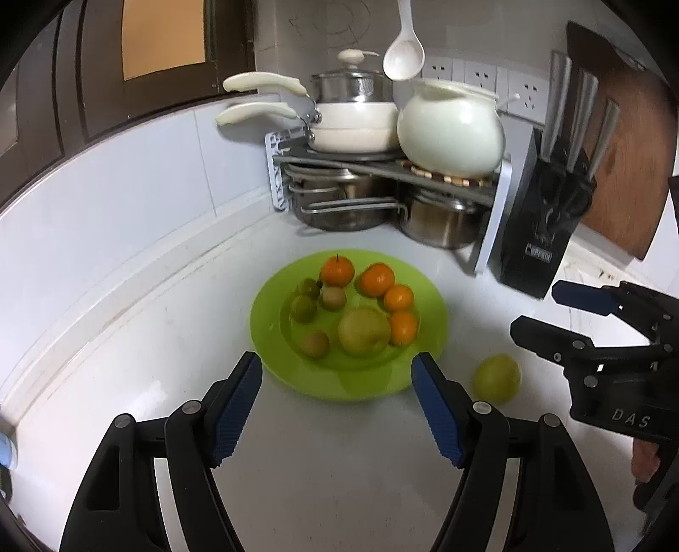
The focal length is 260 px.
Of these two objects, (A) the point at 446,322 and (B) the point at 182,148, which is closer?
(A) the point at 446,322

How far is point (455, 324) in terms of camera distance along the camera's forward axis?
289mm

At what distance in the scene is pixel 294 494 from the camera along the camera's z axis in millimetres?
161

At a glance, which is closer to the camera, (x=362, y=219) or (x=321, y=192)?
(x=321, y=192)

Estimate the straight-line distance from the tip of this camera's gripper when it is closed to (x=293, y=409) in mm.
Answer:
126

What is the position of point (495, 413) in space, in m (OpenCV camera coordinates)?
(0.052, 0.041, 0.067)

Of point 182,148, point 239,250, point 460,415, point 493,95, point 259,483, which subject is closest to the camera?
point 460,415

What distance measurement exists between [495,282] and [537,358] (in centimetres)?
13.9

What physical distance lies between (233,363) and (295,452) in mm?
118

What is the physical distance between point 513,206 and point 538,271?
0.118 metres

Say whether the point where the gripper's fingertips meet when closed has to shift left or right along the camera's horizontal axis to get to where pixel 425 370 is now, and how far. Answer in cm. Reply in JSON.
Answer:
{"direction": "right", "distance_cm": 3.7}

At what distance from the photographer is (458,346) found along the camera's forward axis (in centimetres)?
26.6

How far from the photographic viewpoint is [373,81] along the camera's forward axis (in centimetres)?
31.3

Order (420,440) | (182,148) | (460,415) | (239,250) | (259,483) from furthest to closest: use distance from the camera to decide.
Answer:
1. (239,250)
2. (182,148)
3. (420,440)
4. (259,483)
5. (460,415)

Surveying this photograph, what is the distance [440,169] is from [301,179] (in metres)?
0.222

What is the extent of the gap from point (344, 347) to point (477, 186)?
0.268 m

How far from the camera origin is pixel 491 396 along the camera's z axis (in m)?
0.195

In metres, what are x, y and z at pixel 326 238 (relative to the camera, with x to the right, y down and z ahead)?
(-0.016, -0.085, 0.440)

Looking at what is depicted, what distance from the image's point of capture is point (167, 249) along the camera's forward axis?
0.356 m

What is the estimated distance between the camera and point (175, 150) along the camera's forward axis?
0.305 m

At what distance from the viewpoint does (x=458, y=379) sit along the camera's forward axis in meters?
0.234

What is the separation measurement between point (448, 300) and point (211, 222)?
0.402 meters

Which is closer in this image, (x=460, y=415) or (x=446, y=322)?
(x=460, y=415)

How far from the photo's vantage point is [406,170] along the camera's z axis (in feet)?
1.085

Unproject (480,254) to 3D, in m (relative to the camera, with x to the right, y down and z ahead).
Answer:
(0.195, -0.046, 0.313)

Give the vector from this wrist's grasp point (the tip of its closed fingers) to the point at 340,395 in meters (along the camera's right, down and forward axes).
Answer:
(0.003, 0.058, 0.083)

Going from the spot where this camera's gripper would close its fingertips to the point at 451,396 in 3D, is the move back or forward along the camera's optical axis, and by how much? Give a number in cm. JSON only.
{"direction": "back", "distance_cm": 5.0}
